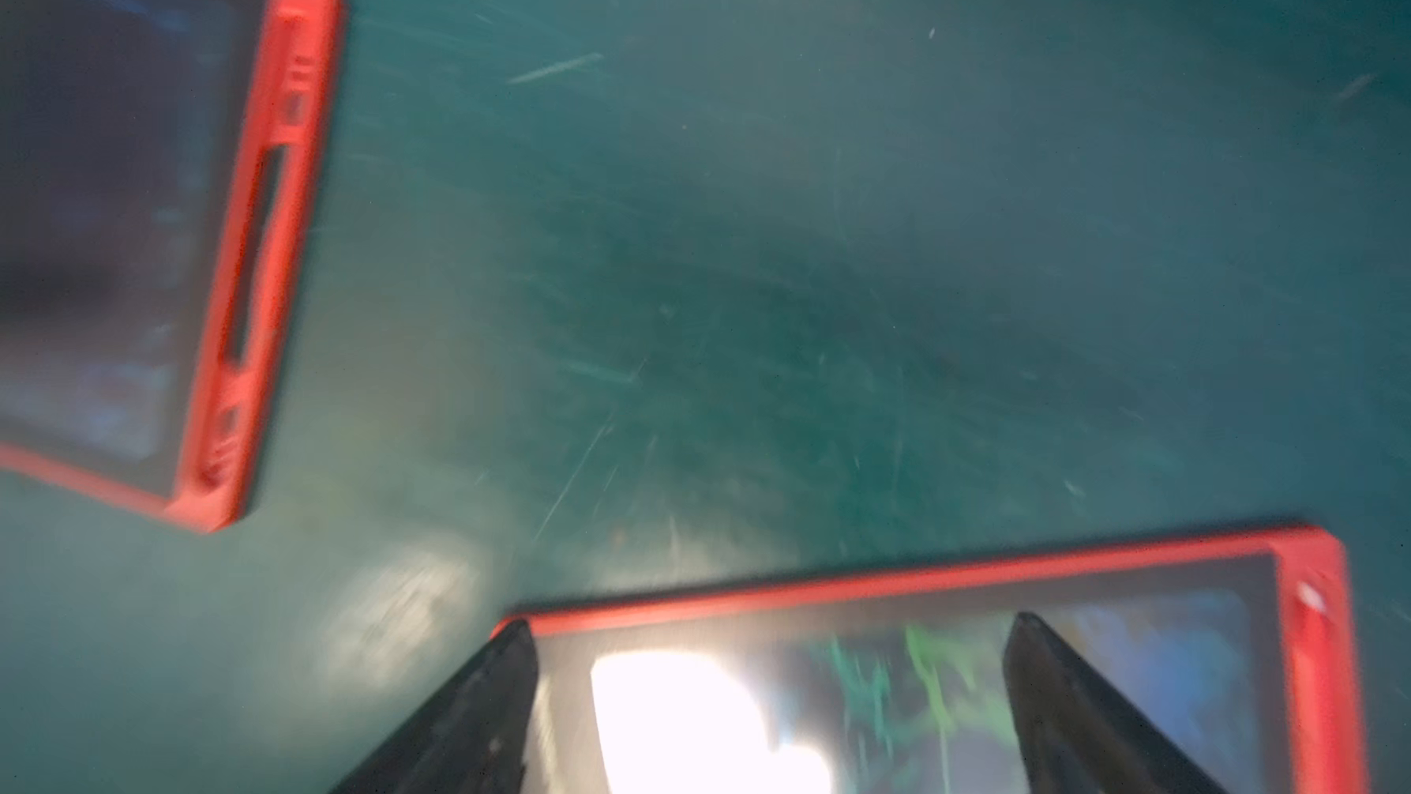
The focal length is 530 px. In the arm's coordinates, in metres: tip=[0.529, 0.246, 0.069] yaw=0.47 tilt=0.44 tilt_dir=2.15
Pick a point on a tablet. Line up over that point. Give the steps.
Tablet: pixel (170, 42)
Where the gripper would land: (772, 550)
Error right in the picture ≈ -0.164 m
Error up in the picture ≈ 0.127 m
Picture right, in the arm's axes = (cos(yaw), sin(yaw)) = (cos(0.47), sin(0.47)) = (0.892, 0.453)
Picture up, in the arm's axes = (-sin(yaw), cos(yaw)) = (-0.453, 0.892)
Move = error right × picture right + error up × picture up = -0.164 × (0.892, 0.453) + 0.127 × (-0.453, 0.892) = (-0.204, 0.039) m
Target = tip + move = (0.529, 0.246) + (-0.204, 0.039) = (0.325, 0.285) m
Distance to move = √((-0.204)² + 0.039²) = 0.208 m
Lined up already (within 0.02 m)? 0.208 ≥ 0.02, so no
